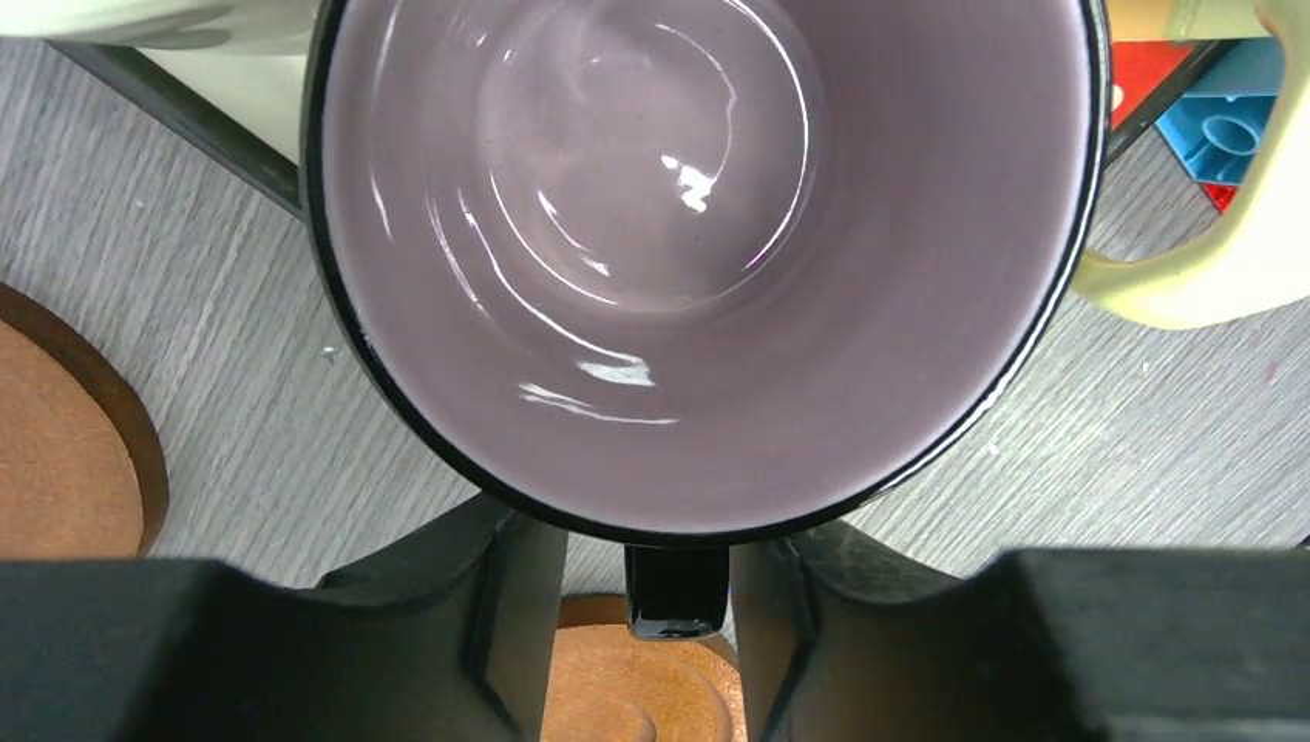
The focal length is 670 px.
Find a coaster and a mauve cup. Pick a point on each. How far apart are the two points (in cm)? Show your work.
Coaster: at (84, 478), depth ≈ 16.1 cm
Mauve cup: at (697, 220), depth ≈ 11.4 cm
Offset in the image plane ≈ 15.6 cm
Depth offset = 16.1 - 11.4 = 4.7 cm
Distance = √(offset in the image plane² + depth offset²) = √(15.6² + 4.7²) = 16.3 cm
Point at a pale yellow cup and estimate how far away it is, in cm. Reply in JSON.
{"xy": [1235, 274], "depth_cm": 7.0}
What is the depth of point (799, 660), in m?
0.066
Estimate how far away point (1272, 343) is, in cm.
19.8
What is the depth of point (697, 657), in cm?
20.5
